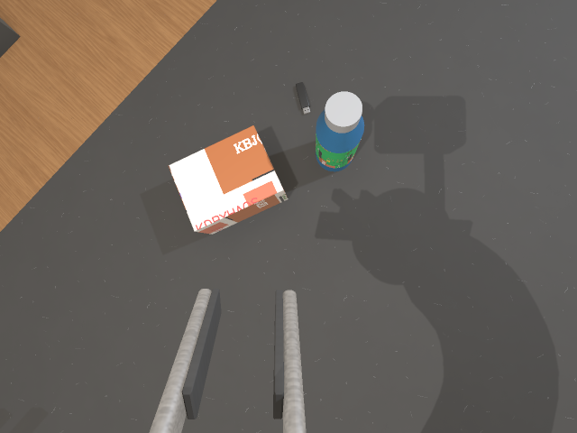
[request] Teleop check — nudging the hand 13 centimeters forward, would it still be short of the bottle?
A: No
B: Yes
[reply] B
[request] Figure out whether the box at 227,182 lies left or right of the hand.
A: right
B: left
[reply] B
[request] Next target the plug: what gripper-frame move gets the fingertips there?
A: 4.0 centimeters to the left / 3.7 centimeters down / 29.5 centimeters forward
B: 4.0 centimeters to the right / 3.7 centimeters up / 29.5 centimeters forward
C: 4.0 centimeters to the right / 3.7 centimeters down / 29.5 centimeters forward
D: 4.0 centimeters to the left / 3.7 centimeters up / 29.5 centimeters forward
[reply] B
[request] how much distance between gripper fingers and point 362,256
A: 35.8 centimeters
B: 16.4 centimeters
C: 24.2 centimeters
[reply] C
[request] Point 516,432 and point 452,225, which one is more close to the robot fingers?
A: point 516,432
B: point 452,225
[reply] B
